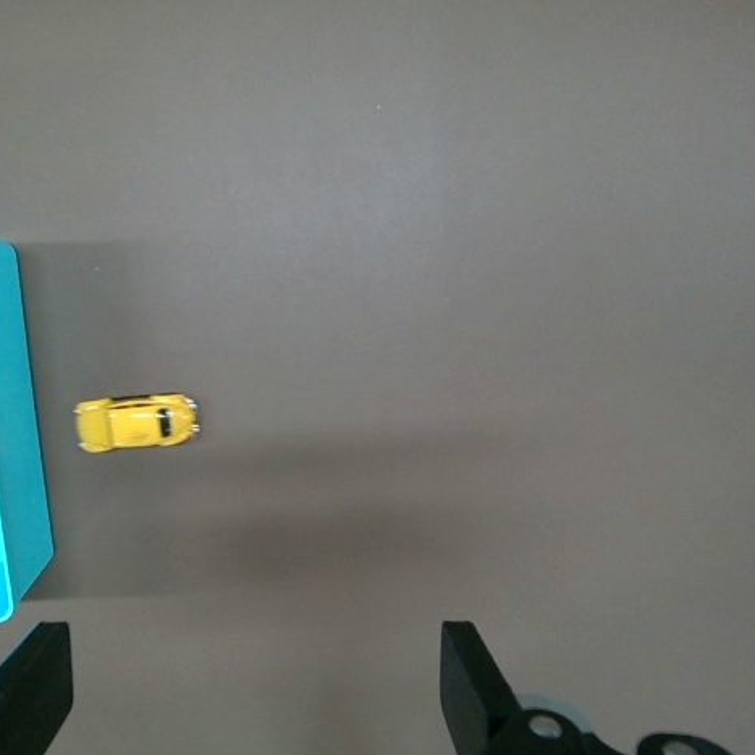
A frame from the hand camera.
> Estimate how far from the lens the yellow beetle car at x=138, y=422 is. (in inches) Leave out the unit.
21.4
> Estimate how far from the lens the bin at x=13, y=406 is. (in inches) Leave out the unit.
20.9
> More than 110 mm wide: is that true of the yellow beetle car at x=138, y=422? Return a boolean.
False
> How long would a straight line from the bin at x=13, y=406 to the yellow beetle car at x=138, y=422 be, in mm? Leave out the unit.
105
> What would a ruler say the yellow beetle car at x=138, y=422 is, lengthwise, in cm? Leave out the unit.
10.8
